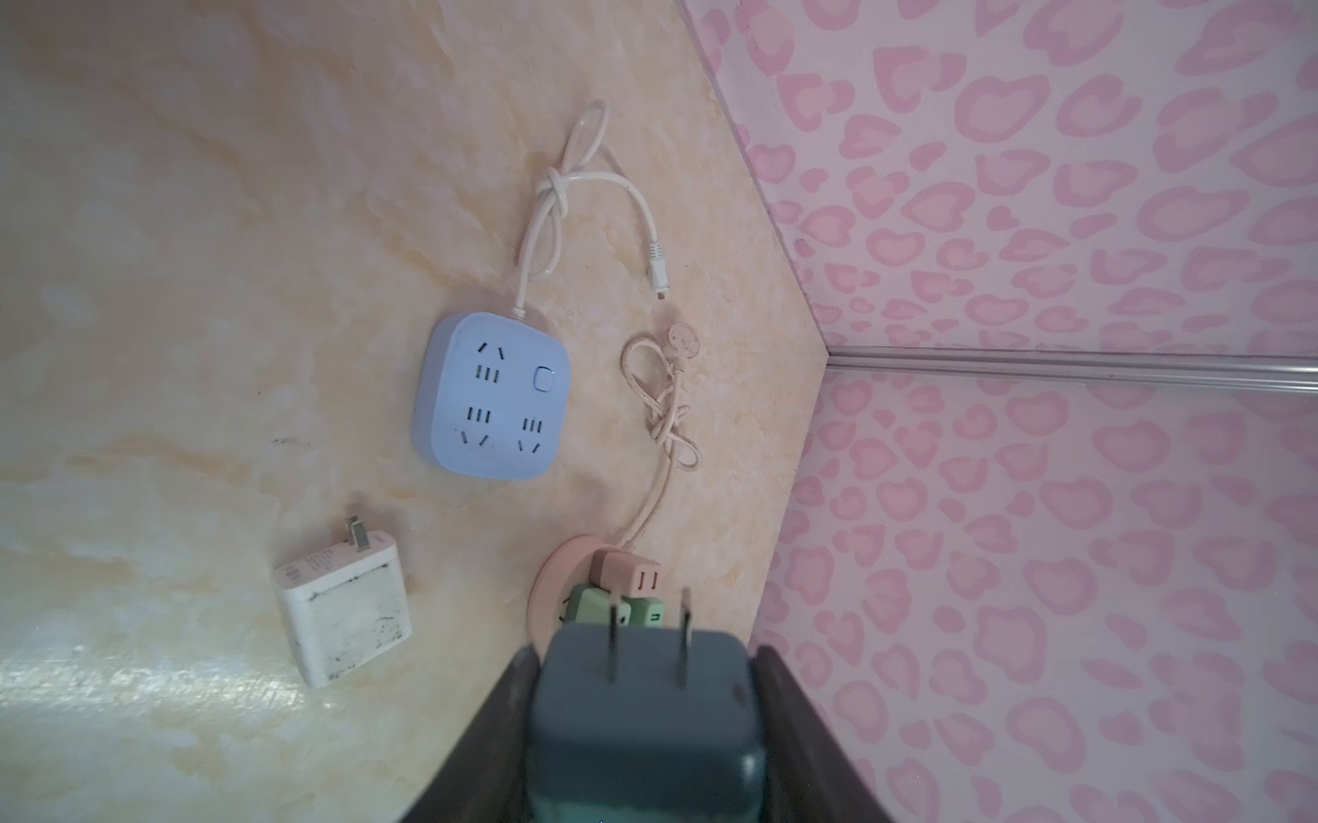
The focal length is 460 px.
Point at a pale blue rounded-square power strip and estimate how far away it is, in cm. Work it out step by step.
Pixel: (496, 370)
Edge pixels: (419, 382), (565, 411)
Size in pixels = sqrt((565 - 419)**2 + (411 - 382)**2) = 149 px
Actual size ~ 9.9 cm
Depth = focal length * actual size / size in pixels = 460 * 9.9 / 149 = 30.6 cm
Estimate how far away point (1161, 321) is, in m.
0.562
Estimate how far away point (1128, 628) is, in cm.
53.9
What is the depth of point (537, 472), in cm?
32.9
